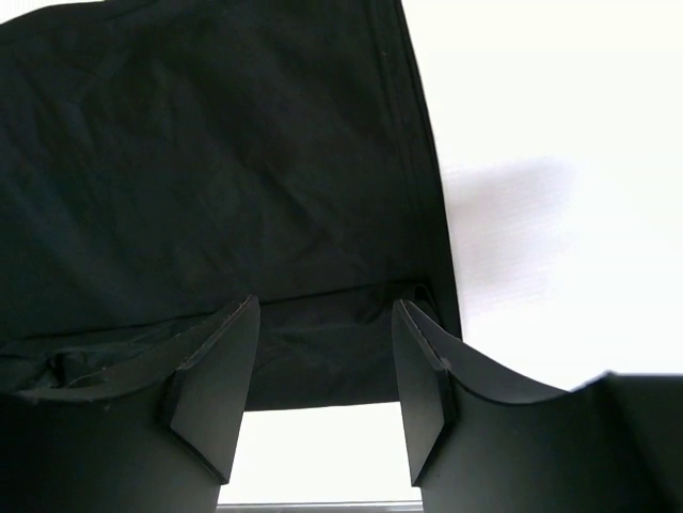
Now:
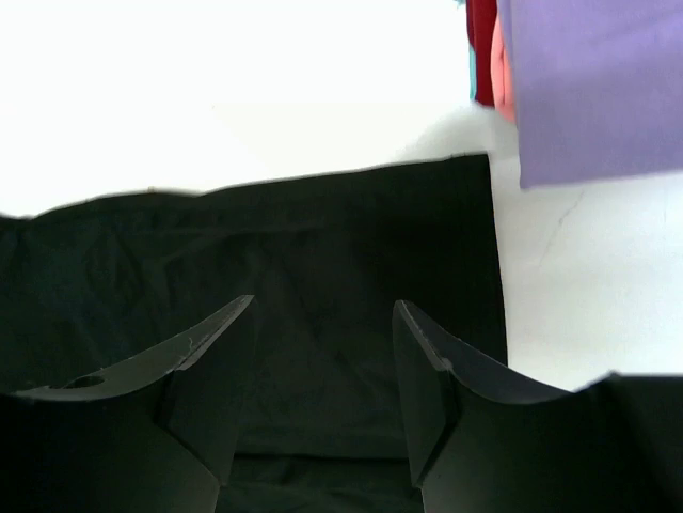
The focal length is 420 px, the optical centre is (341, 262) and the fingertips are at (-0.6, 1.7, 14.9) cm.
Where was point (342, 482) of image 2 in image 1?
[286, 317]
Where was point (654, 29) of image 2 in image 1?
out of view
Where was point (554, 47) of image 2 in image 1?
out of view
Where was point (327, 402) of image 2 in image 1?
[265, 234]
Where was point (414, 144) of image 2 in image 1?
out of view
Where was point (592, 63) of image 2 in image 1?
out of view
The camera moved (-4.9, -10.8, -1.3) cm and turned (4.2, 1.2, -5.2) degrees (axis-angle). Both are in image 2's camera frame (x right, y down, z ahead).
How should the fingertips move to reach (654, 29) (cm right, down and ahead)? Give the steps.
In image 1: out of view, so can't triangulate
Estimated depth ~ 13.3 cm
Right of the camera ~ 10.0 cm
Down from the camera ~ -7.5 cm
Offset = (right, down, depth) - fingertips = (10.0, -7.5, 13.3) - (-0.6, 1.7, 14.9) = (10.6, -9.2, -1.6) cm
Would closing now pinch that exact spot? no
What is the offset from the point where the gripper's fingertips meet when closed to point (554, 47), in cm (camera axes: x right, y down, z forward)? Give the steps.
In image 1: out of view, so can't triangulate
Estimated depth ~ 14.6 cm
Right of the camera ~ 7.5 cm
Down from the camera ~ -7.6 cm
Offset = (right, down, depth) - fingertips = (7.5, -7.6, 14.6) - (-0.6, 1.7, 14.9) = (8.1, -9.3, -0.3) cm
Would closing now pinch that exact spot? no
